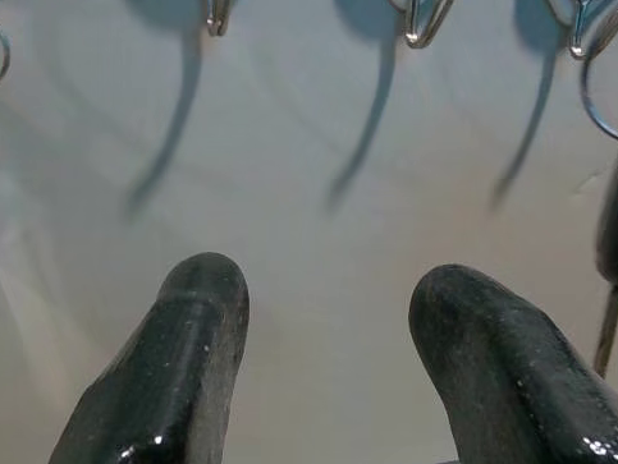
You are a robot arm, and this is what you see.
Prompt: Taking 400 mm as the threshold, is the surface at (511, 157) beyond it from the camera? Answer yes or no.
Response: No.

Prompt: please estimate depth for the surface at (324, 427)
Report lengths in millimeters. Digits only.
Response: 184

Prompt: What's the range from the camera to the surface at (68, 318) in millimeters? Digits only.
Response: 150

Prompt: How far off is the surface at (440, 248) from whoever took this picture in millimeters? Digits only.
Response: 179

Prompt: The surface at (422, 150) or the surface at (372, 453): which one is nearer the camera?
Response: surface at (422, 150)

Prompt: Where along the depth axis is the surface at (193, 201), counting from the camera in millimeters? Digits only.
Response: 152

